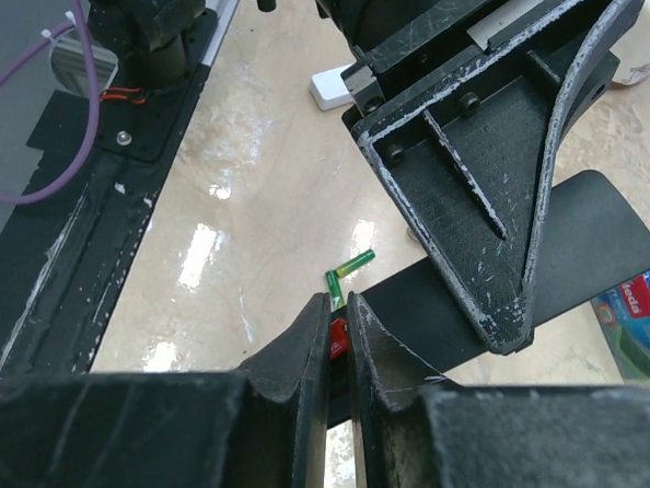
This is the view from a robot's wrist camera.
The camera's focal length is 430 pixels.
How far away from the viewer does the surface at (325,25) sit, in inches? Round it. 20 inches.
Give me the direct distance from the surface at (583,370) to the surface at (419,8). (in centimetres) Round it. 42 centimetres.
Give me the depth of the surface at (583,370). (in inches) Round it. 17 inches.
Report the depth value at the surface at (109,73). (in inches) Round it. 17 inches.
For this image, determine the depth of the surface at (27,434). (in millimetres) 32 millimetres.
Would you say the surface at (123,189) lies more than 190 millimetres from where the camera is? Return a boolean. True
